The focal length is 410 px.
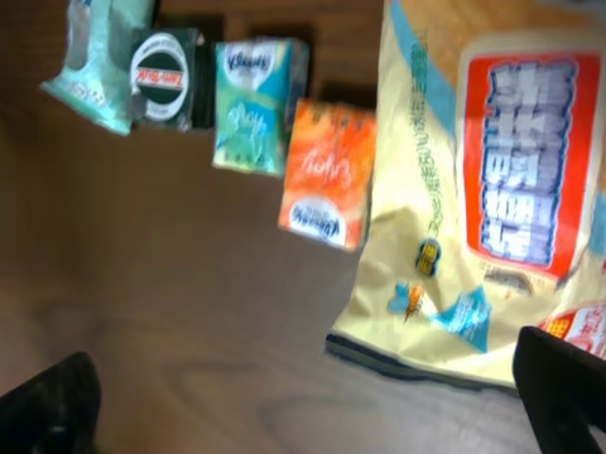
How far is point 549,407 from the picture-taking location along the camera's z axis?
0.271 feet

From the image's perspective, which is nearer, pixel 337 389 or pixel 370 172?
pixel 370 172

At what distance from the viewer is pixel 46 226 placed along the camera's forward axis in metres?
0.407

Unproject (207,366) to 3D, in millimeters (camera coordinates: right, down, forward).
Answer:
(-77, 113, 330)

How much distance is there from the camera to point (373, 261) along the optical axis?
204mm

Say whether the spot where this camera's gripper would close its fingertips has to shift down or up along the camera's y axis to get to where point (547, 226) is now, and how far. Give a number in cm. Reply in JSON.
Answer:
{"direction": "up", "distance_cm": 3.5}

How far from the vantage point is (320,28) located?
0.769ft

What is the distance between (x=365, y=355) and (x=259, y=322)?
113mm

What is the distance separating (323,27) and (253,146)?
0.080 metres

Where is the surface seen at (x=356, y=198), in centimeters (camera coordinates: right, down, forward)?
(2.7, -1.4, 20.9)

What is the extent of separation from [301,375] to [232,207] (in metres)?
0.127

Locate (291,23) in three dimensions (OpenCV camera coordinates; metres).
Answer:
(-0.007, -0.122, 0.243)

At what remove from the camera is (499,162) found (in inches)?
6.08

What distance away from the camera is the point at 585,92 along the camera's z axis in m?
0.141

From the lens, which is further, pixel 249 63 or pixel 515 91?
pixel 249 63

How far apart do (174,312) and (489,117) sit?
0.277 metres

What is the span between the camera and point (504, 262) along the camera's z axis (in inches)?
6.61

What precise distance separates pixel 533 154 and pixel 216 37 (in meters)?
0.211

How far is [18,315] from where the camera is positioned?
1.545 ft

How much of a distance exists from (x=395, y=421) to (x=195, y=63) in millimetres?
254

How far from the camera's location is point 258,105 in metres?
0.223

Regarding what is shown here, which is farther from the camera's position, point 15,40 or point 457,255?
point 15,40

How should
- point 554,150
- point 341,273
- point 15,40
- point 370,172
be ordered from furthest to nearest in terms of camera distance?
point 15,40, point 341,273, point 370,172, point 554,150

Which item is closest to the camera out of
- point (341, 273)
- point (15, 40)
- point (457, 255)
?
point (457, 255)

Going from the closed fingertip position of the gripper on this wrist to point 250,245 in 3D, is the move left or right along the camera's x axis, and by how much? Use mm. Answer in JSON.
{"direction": "left", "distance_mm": 34}

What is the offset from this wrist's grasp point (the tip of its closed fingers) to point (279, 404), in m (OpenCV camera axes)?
(-0.015, 0.096, 0.205)

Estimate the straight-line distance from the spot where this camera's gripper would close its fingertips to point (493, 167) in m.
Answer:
0.112
